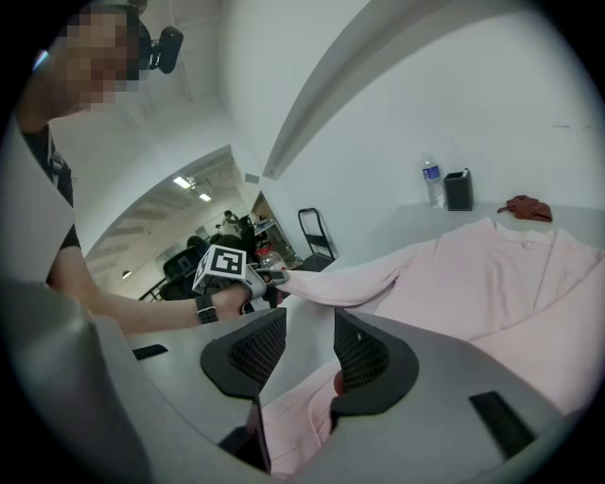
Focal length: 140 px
(1) Tell me the distance between the camera and the spot at pixel (427,305). Answer in a sentence.
Solution: It's about 0.6 ft away.
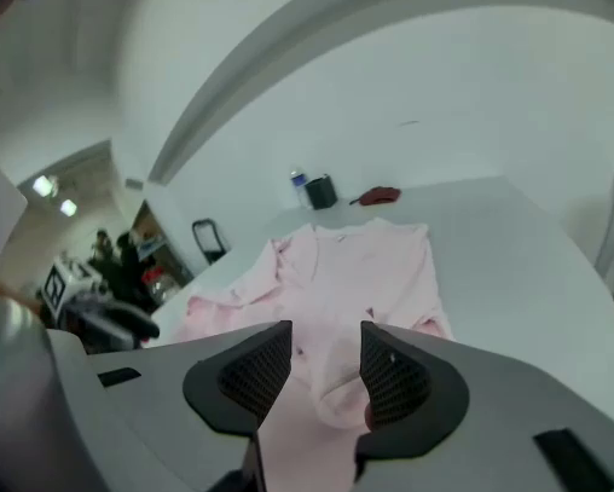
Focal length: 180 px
(2) Tell me the distance between the camera and the spot at pixel (330,356). Answer in a sentence.
Solution: It's about 0.7 ft away.
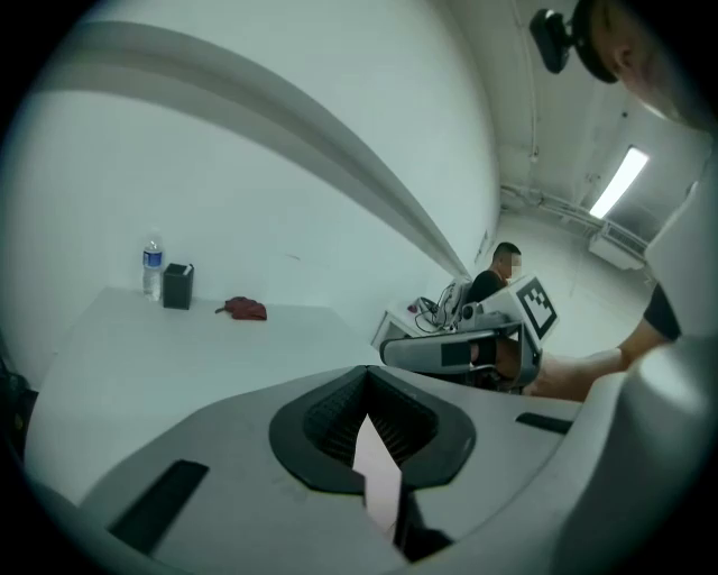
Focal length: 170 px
(3) Tell me the distance between the camera and the spot at pixel (364,197). Answer in a sentence.
Solution: It's about 2.6 ft away.
